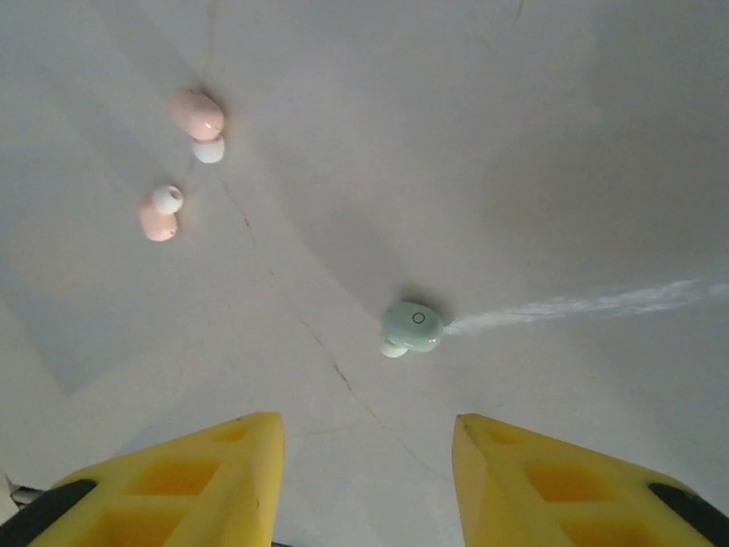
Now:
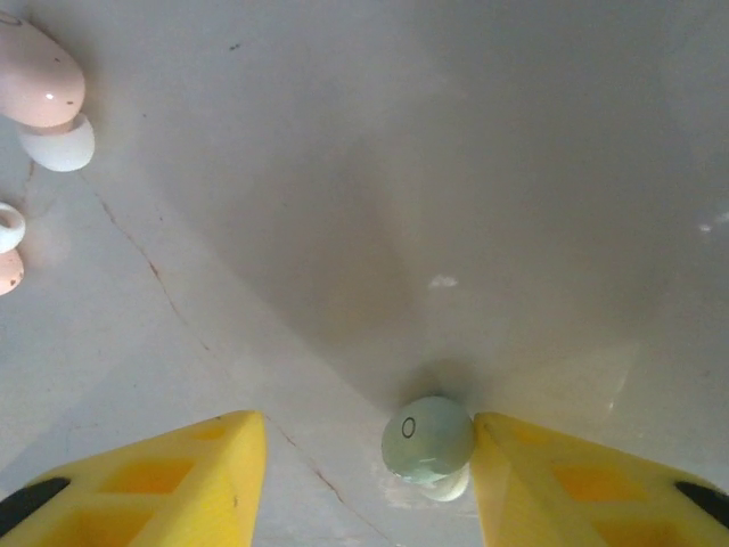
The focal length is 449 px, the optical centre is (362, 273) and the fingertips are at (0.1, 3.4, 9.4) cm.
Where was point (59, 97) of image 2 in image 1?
[211, 125]
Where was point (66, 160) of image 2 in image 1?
[209, 156]
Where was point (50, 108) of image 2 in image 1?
[206, 131]
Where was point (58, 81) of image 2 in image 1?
[212, 118]
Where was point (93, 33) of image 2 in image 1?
[230, 96]
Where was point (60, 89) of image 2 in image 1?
[212, 122]
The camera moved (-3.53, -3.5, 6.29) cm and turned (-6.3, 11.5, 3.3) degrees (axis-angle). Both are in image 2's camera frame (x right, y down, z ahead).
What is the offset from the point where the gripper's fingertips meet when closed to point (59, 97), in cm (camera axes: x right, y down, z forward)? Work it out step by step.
Same point in image 1: (211, 125)
Lens distortion: small
Without the rotation = (211, 125) rotated by (6.3, -11.5, -3.3) degrees = (80, 63)
Shift in y = 63 − 97 = -34 px
Pixels from centre = 63 − 273 = -210 px
Depth = (focal length × move down − pixels from centre × move ahead) / shift = (449 × (-3.5) − (-210) × 6.29) / (-34) = (-1571.5 − (-1320.9)) / (-34) = -250.6 / (-34) = 7.4 cm
Right of the camera = (x − centre x) × depth / focal length = (59 − 362) × 7.4 / 449 = -5.0 cm
Down from the camera = (y − centre y) × depth / focal length = (97 − 273) × 7.4 / 449 = -2.9 cm
From the fingertips = (right, down, depth) − fingertips = (-5.0, -2.9, 7.4) − (0.1, 3.4, 9.4) = (-5.1, -6.3, -2.0) cm
Between the fingers? no
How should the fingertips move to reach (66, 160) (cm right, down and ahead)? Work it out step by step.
Same point in image 1: (209, 156)
Lens distortion: small
Without the rotation = (209, 156) rotated by (6.3, -11.5, -3.3) degrees = (82, 100)
Shift in y = 100 − 160 = -60 px
Pixels from centre = 100 − 273 = -173 px
Depth = (focal length × move down − pixels from centre × move ahead) / shift = (449 × (-3.5) − (-173) × 6.29) / (-60) = (-1571.5 − (-1088.17)) / (-60) = -483.33 / (-60) = 8.1 cm
Right of the camera = (x − centre x) × depth / focal length = (66 − 362) × 8.1 / 449 = -5.3 cm
Down from the camera = (y − centre y) × depth / focal length = (160 − 273) × 8.1 / 449 = -2.0 cm
From the fingertips = (right, down, depth) − fingertips = (-5.3, -2.0, 8.1) − (0.1, 3.4, 9.4) = (-5.4, -5.4, -1.3) cm
Between the fingers? no
